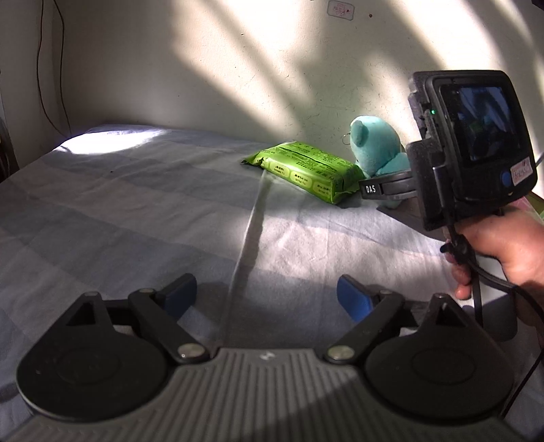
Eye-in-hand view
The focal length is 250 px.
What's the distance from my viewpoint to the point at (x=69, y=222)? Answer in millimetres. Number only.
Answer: 185
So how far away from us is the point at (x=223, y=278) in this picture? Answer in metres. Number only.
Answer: 0.16
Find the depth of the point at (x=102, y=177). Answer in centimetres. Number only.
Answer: 25
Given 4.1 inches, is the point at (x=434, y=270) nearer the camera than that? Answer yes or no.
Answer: No.
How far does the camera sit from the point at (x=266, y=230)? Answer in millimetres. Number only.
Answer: 209
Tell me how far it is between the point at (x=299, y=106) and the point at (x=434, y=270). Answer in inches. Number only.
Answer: 11
